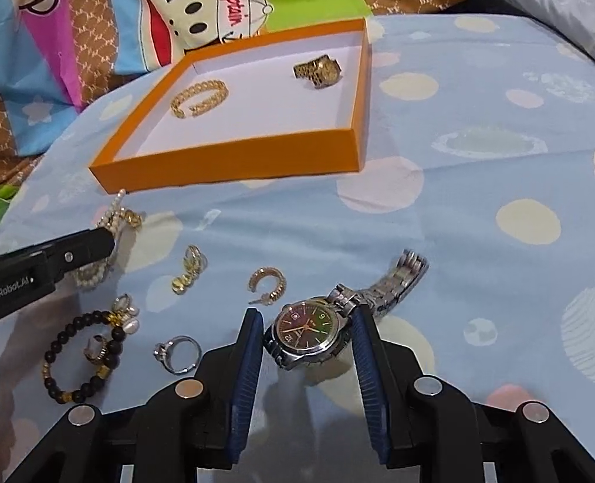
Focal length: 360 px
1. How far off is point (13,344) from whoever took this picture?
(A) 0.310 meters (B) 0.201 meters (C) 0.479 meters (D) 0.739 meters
B
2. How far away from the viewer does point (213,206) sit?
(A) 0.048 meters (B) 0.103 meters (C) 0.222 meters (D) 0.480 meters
C
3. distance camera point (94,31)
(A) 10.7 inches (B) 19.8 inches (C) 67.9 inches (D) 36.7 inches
B
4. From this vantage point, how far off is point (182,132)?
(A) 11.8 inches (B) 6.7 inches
A
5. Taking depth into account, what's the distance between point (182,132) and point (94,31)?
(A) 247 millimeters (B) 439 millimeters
B
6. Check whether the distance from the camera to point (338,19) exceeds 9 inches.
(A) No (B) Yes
B
